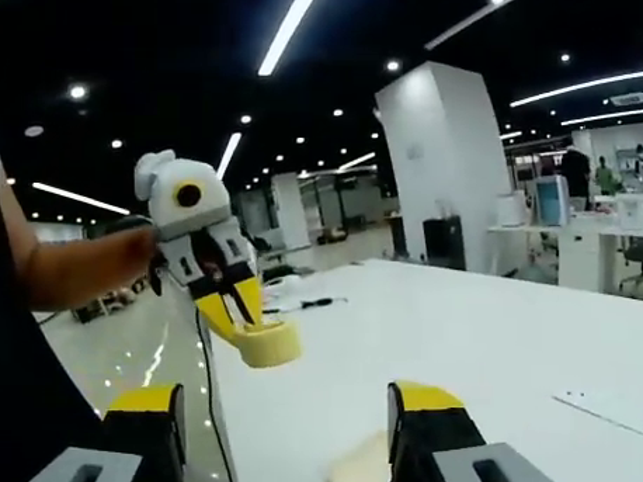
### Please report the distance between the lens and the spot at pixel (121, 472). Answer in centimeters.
4.4 centimetres

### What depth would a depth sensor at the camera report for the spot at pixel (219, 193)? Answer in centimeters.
26.3 centimetres

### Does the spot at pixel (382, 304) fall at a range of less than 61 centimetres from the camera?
no

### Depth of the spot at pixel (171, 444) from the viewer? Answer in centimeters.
6.3 centimetres

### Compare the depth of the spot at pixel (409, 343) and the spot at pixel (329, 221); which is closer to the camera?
the spot at pixel (409, 343)

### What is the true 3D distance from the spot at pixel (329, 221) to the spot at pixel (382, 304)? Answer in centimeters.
472.9 centimetres

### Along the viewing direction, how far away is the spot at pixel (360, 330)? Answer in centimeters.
95.9 centimetres

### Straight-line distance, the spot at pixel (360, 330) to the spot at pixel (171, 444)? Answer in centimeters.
94.5 centimetres

